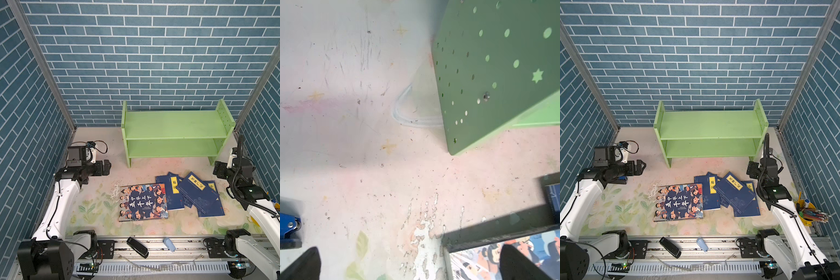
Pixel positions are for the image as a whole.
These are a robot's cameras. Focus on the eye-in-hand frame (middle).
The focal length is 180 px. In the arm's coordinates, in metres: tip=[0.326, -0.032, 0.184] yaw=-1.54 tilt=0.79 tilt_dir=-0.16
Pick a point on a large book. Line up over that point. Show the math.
Large book: pixel (557, 255)
Spot straight below the gripper: (382, 226)
Error right in the picture ≈ 0.242 m
Error up in the picture ≈ -0.037 m
Picture right, in the arm's axes = (cos(yaw), sin(yaw)) = (cos(-1.54), sin(-1.54)) = (0.031, -1.000)
Picture up, in the arm's axes = (-sin(yaw), cos(yaw)) = (1.000, 0.031)
Move = error right × picture right + error up × picture up = 0.242 × (0.031, -1.000) + (-0.037) × (1.000, 0.031) = (-0.029, -0.243) m
New position = tip + move = (0.326, -0.032) + (-0.029, -0.243) = (0.297, -0.275) m
Length of the move = √((-0.029)² + (-0.243)²) = 0.245 m
Lined up already (within 0.02 m)? 0.245 ≥ 0.02, so no
